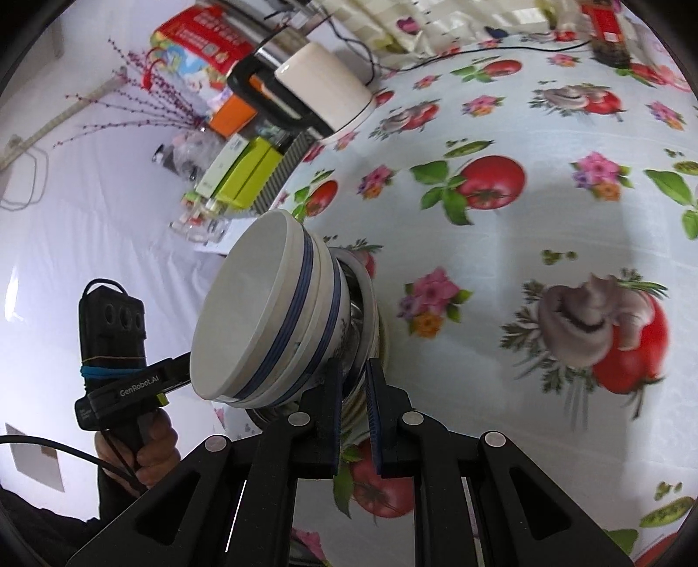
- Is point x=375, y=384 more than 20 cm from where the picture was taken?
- nope
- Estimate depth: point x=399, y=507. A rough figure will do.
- I'd estimate 14 cm.
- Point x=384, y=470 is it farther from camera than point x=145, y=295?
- nope
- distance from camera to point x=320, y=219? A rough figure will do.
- Its depth is about 35 cm.
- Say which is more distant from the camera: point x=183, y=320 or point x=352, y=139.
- Farther: point x=183, y=320
